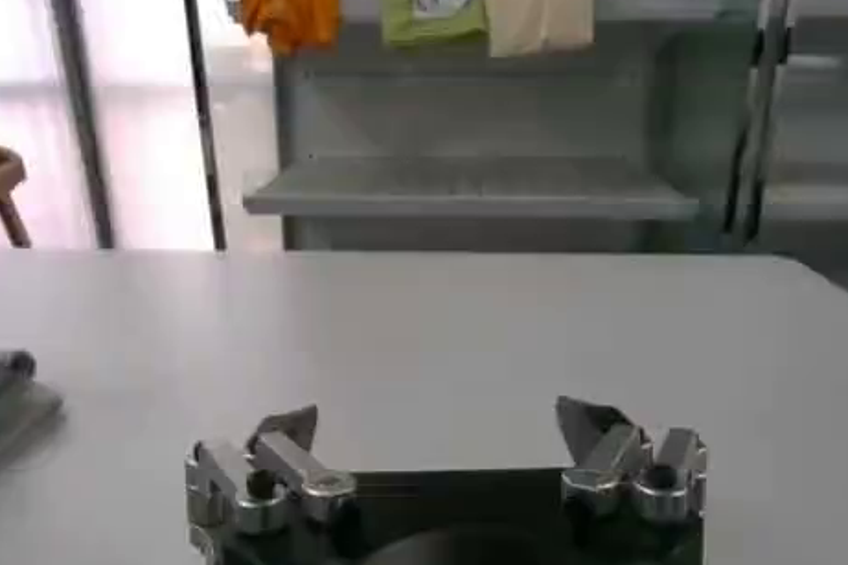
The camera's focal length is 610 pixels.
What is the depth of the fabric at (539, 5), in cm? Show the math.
Actual size ≈ 19.1 cm
Endpoints: (485, 10), (593, 2)
Apparent size = sqrt((593 - 485)^2 + (10 - 2)^2) = 108 px
Distance = focal length * actual size / apparent size = 610 * 19.1 / 108 = 107.9 cm
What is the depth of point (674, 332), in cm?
49.5
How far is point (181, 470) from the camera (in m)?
0.33
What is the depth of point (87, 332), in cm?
49.7
